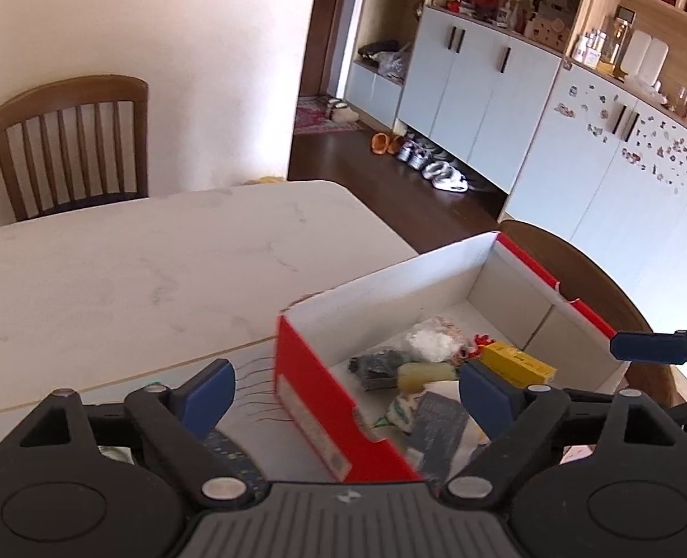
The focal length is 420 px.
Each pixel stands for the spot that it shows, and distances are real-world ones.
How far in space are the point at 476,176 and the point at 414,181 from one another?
37.2 cm

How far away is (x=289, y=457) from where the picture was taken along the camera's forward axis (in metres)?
0.33

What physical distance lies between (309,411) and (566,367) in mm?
292

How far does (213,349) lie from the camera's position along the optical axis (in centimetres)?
39.8

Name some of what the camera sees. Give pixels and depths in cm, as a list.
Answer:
- pale table (101, 273): 43.6 cm
- red-and-white cardboard box (397, 284): 38.7 cm
- yellow carton (518, 365): 36.0 cm

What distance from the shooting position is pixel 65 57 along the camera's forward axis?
81.2cm

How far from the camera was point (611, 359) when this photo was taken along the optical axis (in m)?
0.36

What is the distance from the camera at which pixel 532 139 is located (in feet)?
6.05

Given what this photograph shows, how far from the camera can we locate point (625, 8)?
1.40 m

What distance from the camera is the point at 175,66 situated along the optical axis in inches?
40.11

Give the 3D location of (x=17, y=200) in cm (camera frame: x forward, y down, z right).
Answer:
(87.7, -20.7, -89.2)

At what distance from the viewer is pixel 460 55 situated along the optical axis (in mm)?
2032

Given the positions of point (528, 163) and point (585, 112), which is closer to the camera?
point (585, 112)

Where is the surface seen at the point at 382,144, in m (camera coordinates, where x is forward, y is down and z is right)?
(2.586, -0.857, 0.250)

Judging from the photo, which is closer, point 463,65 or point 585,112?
point 585,112

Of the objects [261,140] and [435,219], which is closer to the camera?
[261,140]

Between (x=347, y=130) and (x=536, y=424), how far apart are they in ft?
9.59

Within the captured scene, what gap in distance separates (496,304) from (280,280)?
0.845ft
